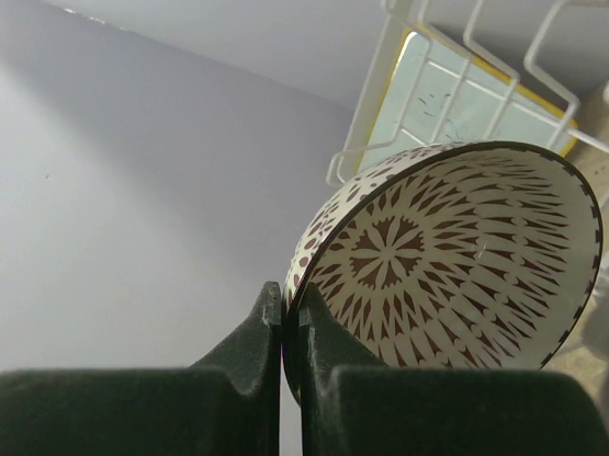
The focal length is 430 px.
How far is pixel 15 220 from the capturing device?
28.62 inches

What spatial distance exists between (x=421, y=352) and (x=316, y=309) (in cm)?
8.7

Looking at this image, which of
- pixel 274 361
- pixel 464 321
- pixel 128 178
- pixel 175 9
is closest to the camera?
pixel 274 361

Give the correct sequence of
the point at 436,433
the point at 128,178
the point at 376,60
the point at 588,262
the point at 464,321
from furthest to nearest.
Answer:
the point at 128,178, the point at 376,60, the point at 464,321, the point at 588,262, the point at 436,433

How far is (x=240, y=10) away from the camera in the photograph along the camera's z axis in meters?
0.563

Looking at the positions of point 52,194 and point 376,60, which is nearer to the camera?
point 376,60

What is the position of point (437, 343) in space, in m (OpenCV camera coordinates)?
(0.056, 0.049, 0.181)

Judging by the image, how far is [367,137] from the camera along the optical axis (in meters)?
0.348

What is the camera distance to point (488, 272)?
0.178 m

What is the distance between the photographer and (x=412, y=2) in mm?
290

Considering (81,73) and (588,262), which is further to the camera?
(81,73)

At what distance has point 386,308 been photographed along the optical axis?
0.180m

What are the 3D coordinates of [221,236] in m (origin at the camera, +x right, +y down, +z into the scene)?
(-0.136, 0.014, 0.702)

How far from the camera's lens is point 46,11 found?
758 millimetres

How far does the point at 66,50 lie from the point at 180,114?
24.0cm

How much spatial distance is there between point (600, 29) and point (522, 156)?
33.9 centimetres

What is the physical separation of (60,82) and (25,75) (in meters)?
0.069

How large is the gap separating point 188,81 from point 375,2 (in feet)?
1.257

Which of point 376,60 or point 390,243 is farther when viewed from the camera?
point 376,60

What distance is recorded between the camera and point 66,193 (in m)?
0.727

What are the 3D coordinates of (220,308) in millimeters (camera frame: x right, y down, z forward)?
(-136, 130, 686)

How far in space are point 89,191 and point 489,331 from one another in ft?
2.335

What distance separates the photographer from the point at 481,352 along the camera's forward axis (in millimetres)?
178
